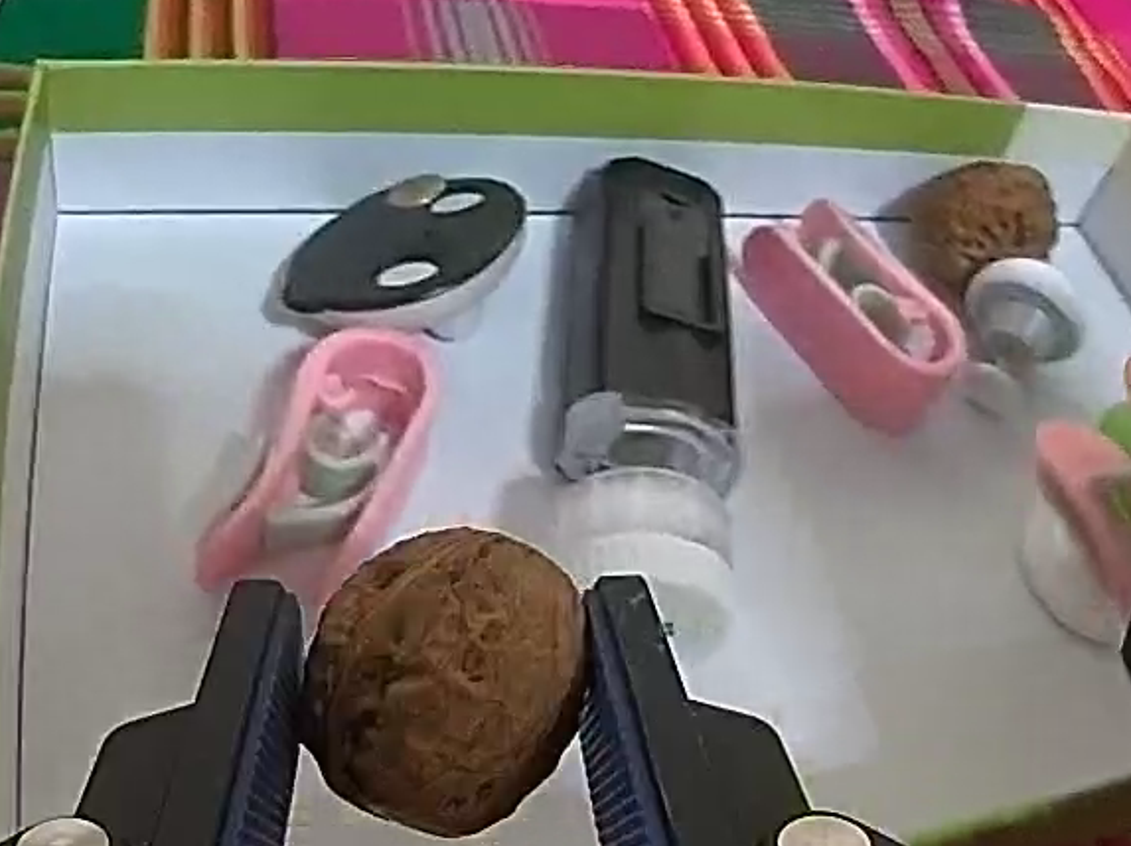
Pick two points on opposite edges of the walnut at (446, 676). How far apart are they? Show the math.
Actual span ≈ 3.0 cm
Opposite edges: (393, 826), (499, 530)
Apparent span = sqrt((499 - 393)^2 + (826 - 530)^2) = 314 px
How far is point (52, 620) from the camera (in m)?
0.164
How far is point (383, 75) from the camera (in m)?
0.210
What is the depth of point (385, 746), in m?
0.103
